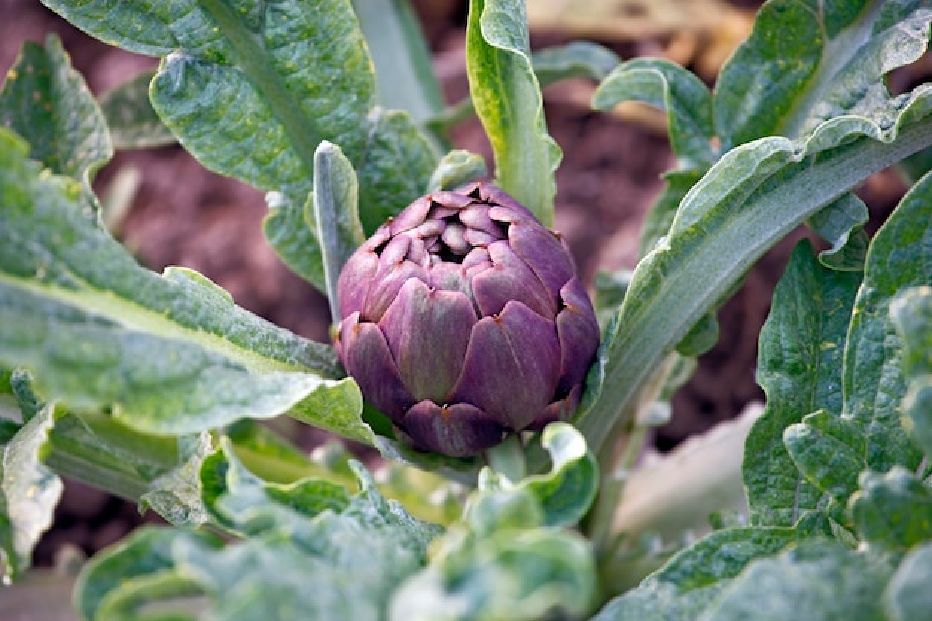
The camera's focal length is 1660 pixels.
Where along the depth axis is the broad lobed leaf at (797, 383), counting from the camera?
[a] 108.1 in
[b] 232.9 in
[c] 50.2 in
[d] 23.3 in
[d]
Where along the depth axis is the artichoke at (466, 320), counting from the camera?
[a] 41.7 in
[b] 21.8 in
[b]
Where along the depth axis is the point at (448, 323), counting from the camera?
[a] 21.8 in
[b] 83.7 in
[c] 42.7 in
[a]
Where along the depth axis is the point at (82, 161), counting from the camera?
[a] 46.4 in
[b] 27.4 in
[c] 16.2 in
[b]
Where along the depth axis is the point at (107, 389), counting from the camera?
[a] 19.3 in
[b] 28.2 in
[a]
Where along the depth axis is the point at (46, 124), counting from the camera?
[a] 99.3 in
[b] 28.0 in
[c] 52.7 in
[b]
